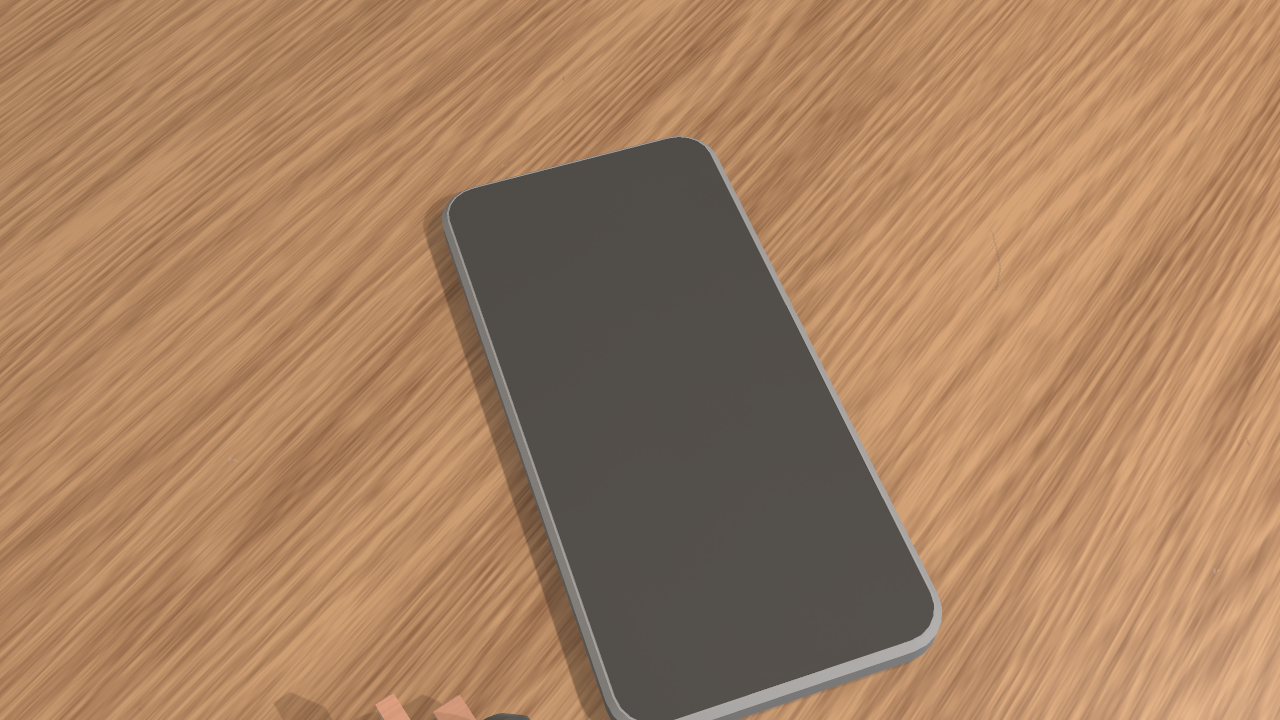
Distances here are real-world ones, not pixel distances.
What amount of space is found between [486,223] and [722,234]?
60mm

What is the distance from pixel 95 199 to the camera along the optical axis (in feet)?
1.231

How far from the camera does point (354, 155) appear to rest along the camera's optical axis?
38.4cm

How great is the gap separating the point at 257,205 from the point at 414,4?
85 mm

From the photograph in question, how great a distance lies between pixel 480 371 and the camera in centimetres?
34.3

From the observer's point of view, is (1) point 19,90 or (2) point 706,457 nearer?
(2) point 706,457

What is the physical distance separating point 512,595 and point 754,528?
55 millimetres

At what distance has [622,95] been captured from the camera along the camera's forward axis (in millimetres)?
396

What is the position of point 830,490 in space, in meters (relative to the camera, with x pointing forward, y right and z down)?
(0.315, 0.043, 0.029)

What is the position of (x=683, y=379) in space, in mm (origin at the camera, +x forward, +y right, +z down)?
(332, 10, 5)

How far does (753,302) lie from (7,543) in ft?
0.595

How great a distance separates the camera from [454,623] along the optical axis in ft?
1.004

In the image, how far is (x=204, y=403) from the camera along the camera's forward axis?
1.111 ft

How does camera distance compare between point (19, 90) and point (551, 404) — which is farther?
point (19, 90)

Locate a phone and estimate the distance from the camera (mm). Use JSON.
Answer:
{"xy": [683, 439], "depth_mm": 323}

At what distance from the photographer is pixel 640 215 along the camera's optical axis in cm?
36.1

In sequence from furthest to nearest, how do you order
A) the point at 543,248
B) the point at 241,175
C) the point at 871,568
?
the point at 241,175, the point at 543,248, the point at 871,568

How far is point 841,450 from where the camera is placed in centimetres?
32.1
